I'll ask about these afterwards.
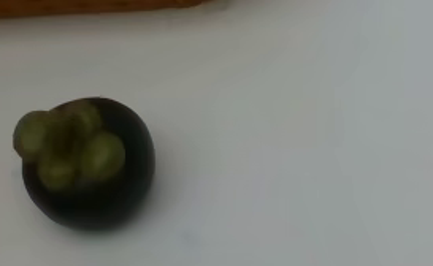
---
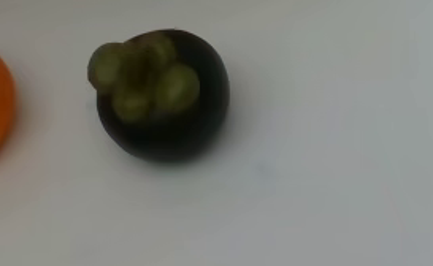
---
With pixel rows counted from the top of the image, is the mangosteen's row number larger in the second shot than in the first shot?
no
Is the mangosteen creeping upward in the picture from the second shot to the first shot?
no
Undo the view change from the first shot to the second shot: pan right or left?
right
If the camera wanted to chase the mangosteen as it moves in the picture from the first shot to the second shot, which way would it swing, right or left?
right
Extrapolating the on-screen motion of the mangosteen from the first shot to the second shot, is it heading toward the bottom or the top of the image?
the top
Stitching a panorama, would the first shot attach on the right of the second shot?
yes
